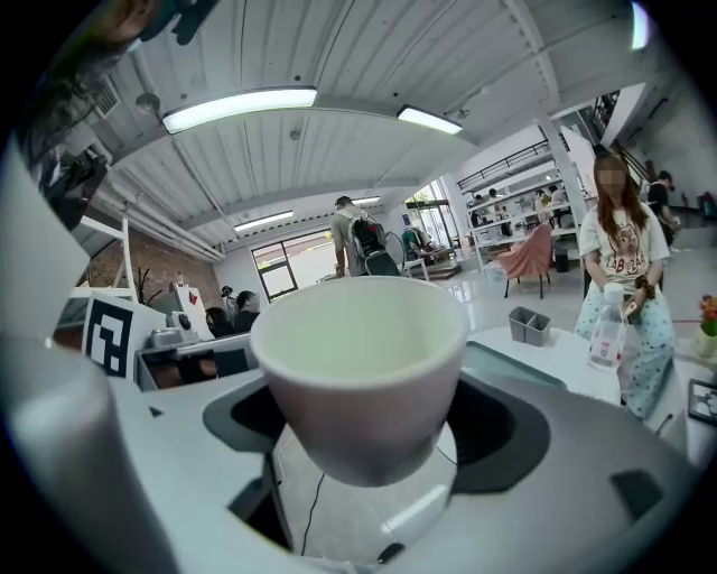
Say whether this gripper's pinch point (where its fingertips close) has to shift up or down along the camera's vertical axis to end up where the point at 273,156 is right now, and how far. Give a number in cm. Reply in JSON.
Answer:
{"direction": "up", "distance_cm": 181.8}

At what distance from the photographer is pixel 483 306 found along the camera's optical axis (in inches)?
76.47

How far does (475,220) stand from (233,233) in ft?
18.02

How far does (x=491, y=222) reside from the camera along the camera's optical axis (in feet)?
8.86

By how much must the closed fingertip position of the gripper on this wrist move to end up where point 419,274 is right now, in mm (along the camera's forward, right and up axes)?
(4466, 1609, 382)

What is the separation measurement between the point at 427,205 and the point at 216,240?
6.20 metres

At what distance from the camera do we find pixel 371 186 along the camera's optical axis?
3441 millimetres

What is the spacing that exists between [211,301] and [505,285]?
5.54 meters

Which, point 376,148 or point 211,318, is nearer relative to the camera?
point 211,318

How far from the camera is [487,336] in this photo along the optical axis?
47.2 cm

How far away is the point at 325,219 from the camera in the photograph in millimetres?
4423

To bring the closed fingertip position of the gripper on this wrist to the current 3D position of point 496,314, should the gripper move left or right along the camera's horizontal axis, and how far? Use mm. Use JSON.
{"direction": "right", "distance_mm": 1567}

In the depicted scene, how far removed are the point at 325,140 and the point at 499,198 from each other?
3052 millimetres

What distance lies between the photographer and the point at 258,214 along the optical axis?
3.17 metres

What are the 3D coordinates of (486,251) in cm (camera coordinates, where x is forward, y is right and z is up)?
(311.7, 267.7, 73.6)

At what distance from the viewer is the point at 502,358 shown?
35.0cm

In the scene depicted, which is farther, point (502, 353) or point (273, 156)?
point (273, 156)

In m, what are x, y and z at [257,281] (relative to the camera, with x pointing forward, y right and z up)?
(3.990, -2.743, 0.102)

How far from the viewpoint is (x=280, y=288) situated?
4.27m

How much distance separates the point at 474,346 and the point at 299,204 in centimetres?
403.3

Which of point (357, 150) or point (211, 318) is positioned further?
point (357, 150)

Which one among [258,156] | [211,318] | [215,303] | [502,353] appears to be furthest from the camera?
[215,303]

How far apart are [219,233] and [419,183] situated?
16.773 ft

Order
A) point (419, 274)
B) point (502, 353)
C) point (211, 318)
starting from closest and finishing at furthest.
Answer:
1. point (502, 353)
2. point (211, 318)
3. point (419, 274)

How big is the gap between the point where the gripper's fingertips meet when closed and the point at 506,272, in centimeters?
251.3

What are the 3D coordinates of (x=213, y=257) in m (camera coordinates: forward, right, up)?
(3.229, -3.546, 0.681)

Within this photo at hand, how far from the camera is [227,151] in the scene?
1.35 metres
